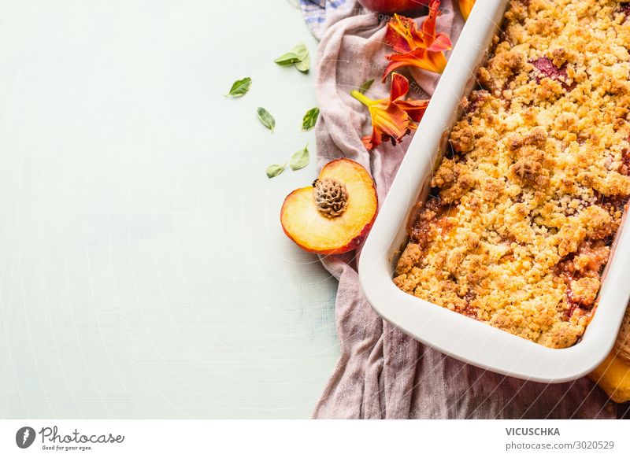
[request] How wide is the halved peach from the gripper's point of view, in inches? Round it. Digits only.
[reply] 3
[request] The orange lily flower near (391, 113): how wide, in inches? Round it. Digits only.
[reply] 2
